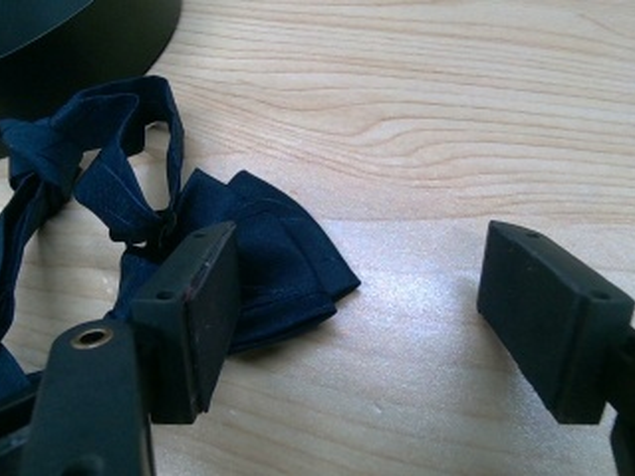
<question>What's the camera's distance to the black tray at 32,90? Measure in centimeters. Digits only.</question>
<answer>13.1</answer>
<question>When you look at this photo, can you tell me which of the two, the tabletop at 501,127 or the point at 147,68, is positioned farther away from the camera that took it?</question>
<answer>point at 147,68</answer>
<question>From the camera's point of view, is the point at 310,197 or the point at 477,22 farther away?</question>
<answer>point at 477,22</answer>
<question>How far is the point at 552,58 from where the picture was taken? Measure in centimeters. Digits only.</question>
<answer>14.8</answer>
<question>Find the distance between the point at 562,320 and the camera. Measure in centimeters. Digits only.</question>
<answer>6.7</answer>
